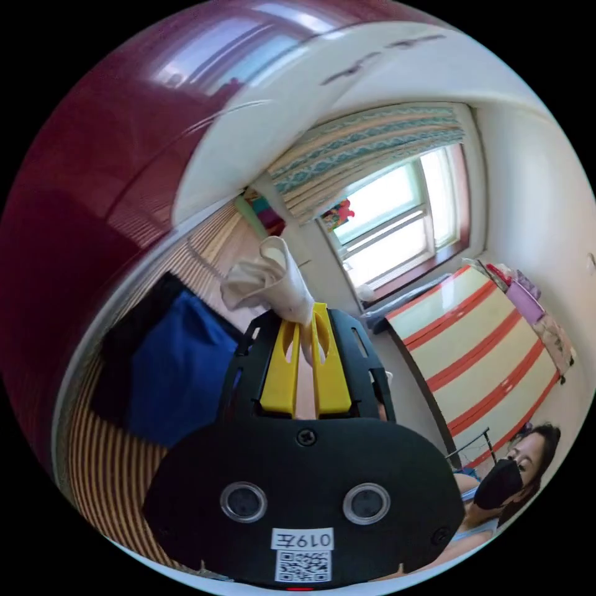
Could you tell me how far apart the spot at x=308, y=246 and the spot at x=393, y=185 really are, in metres? Digits only.
1.50
Not the pixel distance, the real one: how far is the spot at x=348, y=257 from the spot at x=319, y=148, in metres? Digits only.
1.47
For the log: distance between the spot at x=430, y=229 and the spot at x=374, y=231, in metres? Digits only.
1.06
